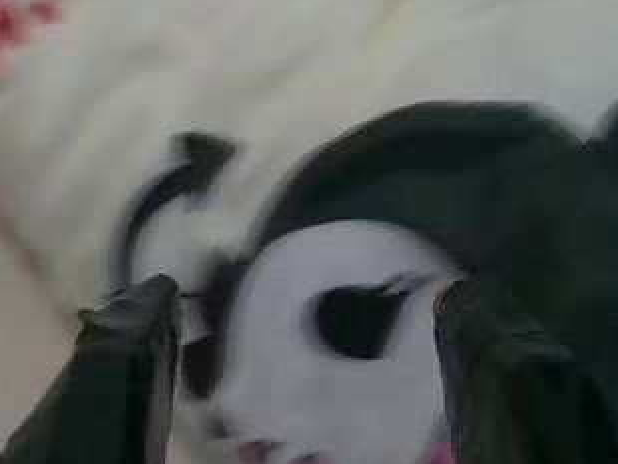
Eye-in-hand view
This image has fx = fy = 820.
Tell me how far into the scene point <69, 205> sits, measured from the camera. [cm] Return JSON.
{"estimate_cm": 23.3}

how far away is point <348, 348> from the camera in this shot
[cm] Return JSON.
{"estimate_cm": 18.4}

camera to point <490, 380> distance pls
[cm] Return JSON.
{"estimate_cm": 9.1}

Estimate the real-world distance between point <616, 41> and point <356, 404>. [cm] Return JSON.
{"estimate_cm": 11.1}

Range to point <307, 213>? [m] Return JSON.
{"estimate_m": 0.196}

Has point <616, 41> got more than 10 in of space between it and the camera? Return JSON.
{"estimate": false}

